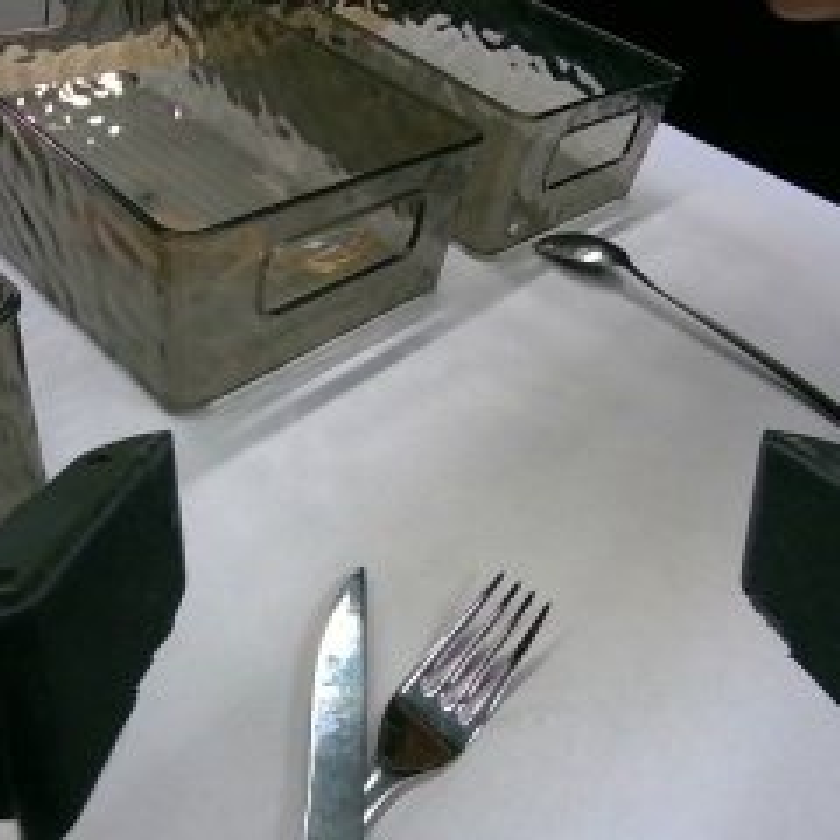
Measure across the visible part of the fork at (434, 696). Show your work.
Actual size ≈ 2.4 cm
Opposite edges: (408, 675), (477, 730)
Apparent size = √((477 − 408)² + (730 − 675)²) = 88 px
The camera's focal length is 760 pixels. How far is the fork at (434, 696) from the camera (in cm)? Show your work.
Depth = focal length × actual size / apparent size = 760 × 2.4 / 88 = 20.7 cm
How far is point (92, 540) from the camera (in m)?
0.07
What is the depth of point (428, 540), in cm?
25.4
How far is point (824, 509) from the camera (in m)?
0.08
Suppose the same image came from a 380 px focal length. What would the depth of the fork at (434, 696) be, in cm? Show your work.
Depth = focal length × actual size / apparent size = 380 × 2.4 / 88 = 10.4 cm
